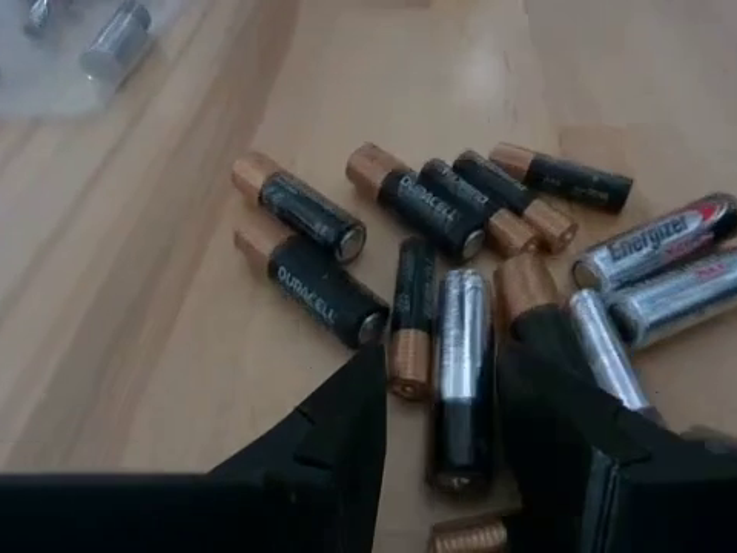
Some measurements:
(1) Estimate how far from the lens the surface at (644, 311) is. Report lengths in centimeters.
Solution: approximately 10.9 centimeters
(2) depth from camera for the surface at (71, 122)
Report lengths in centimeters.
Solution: approximately 19.8 centimeters
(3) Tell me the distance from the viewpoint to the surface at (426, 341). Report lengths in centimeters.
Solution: approximately 11.2 centimeters
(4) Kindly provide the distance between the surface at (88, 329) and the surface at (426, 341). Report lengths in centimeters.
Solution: approximately 8.7 centimeters
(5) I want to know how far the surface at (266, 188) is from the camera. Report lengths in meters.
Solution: approximately 0.147 meters
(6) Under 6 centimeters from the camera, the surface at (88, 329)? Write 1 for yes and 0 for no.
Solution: 0
